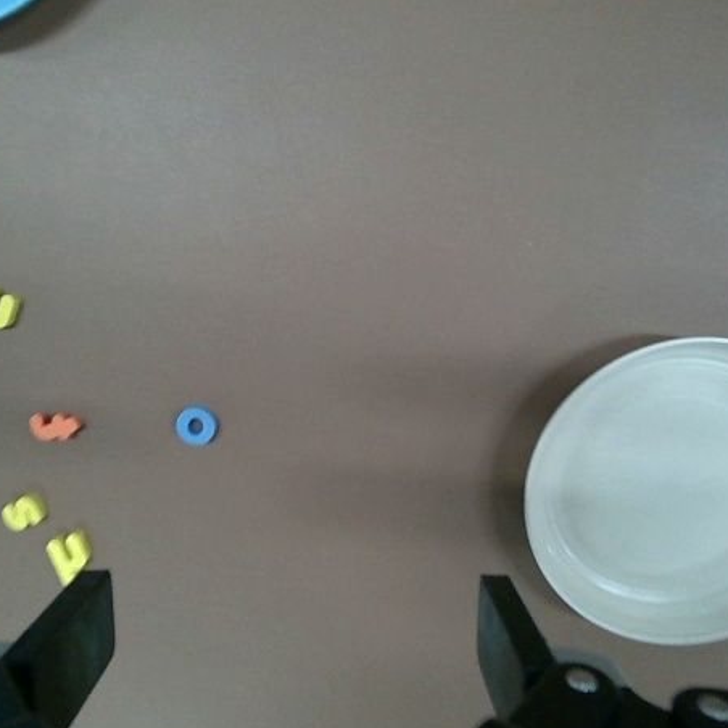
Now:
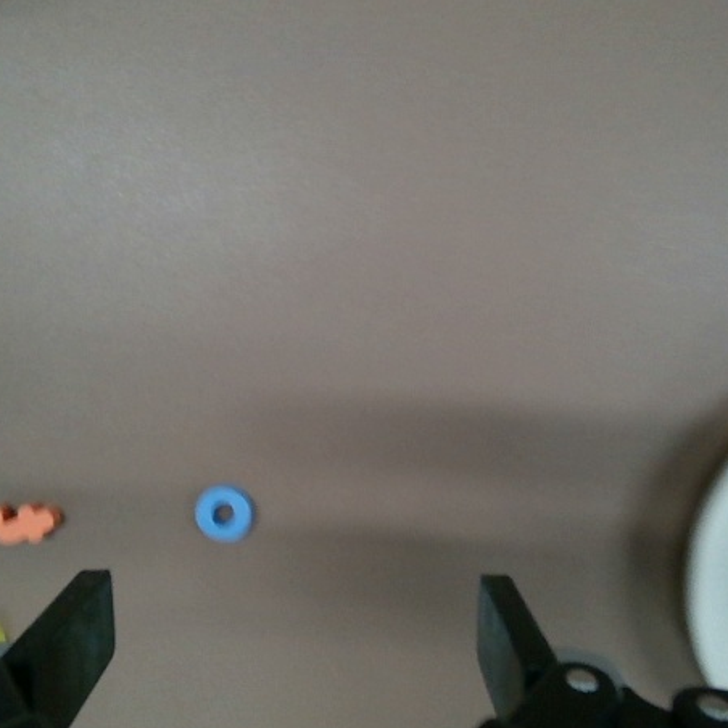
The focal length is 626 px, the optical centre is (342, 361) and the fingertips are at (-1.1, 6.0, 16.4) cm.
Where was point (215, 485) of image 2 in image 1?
[191, 405]
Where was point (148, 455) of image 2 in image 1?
[144, 381]
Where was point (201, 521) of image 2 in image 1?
[179, 430]
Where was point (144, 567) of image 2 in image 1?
[139, 461]
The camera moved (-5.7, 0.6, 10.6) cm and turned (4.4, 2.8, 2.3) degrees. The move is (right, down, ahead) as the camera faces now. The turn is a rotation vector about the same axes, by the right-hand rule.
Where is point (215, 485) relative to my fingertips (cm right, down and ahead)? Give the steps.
Match in image 1: (191, 405)
Lens distortion: small
With the camera's turn undone = (191, 405) rotated by (-4.4, -2.8, -2.3) degrees = (160, 461)
Parallax in x = 160 − 215 = -55 px
Pixels from centre = 160 − 342 = -182 px
Depth = (focal length × move right − pixels from centre × move ahead) / parallax = (626 × (-5.7) − (-182) × 10.6) / (-55) = (-3568.2 − (-1929.2)) / (-55) = -1639 / (-55) = 29.8 cm
Right of the camera = (x − centre x) × depth / focal length = (215 − 342) × 29.8 / 626 = -6.0 cm
Down from the camera = (y − centre y) × depth / focal length = (485 − 361) × 29.8 / 626 = 5.9 cm
From the fingertips = (right, down, depth) − fingertips = (-6.0, 5.9, 29.8) − (-1.1, 6.0, 16.4) = (-4.9, -0.1, 13.4) cm
Would closing now pinch that exact spot? no
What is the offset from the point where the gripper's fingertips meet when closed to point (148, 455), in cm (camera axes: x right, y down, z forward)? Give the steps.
Match in image 1: (144, 381)
Lens distortion: small
With the camera's turn undone = (144, 381) rotated by (-4.4, -2.8, -2.3) degrees = (110, 439)
Parallax in x = 110 − 148 = -38 px
Pixels from centre = 110 − 342 = -232 px
Depth = (focal length × move right − pixels from centre × move ahead) / parallax = (626 × (-5.7) − (-232) × 10.6) / (-38) = (-3568.2 − (-2459.2)) / (-38) = -1109 / (-38) = 29.2 cm
Right of the camera = (x − centre x) × depth / focal length = (148 − 342) × 29.2 / 626 = -9.0 cm
Down from the camera = (y − centre y) × depth / focal length = (455 − 361) × 29.2 / 626 = 4.4 cm
From the fingertips = (right, down, depth) − fingertips = (-9.0, 4.4, 29.2) − (-1.1, 6.0, 16.4) = (-7.9, -1.6, 12.8) cm
Would closing now pinch that exact spot? no
